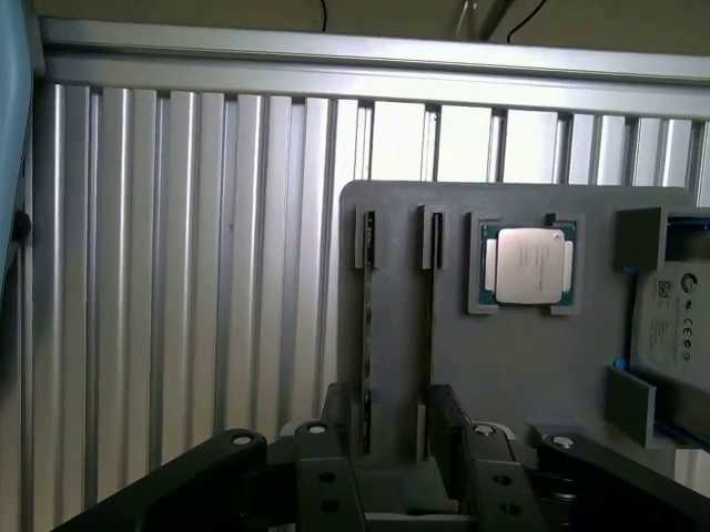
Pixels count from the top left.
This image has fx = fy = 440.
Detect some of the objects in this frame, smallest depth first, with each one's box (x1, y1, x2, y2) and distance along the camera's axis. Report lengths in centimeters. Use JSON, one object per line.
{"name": "silver computer processor", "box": [495, 228, 570, 305], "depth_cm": 24.2}
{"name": "gray plastic tray", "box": [338, 182, 693, 474], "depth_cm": 26.0}

